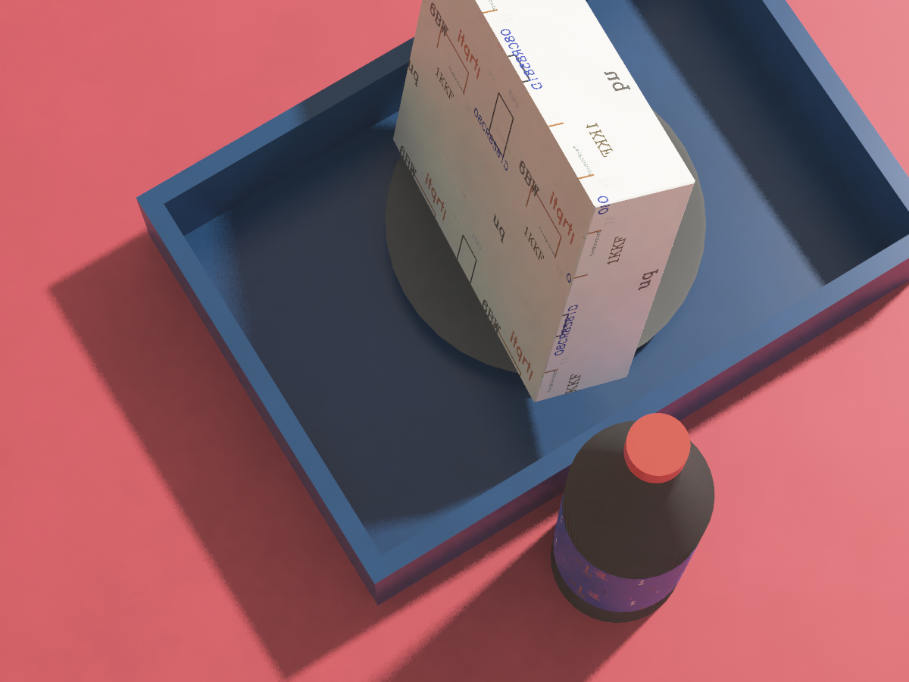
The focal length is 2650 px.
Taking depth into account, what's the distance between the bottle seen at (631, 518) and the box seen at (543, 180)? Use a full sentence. The segment joining the bottle seen at (631, 518) and the box seen at (543, 180) has a length of 0.6 feet.
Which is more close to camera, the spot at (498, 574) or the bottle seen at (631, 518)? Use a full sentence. Of the spot at (498, 574) and the bottle seen at (631, 518), the lower depth value goes to the bottle seen at (631, 518).
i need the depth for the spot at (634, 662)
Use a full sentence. The depth at the spot at (634, 662) is 5.0 feet.
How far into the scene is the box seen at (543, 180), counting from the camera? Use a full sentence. The depth at the box seen at (543, 180) is 4.5 feet.
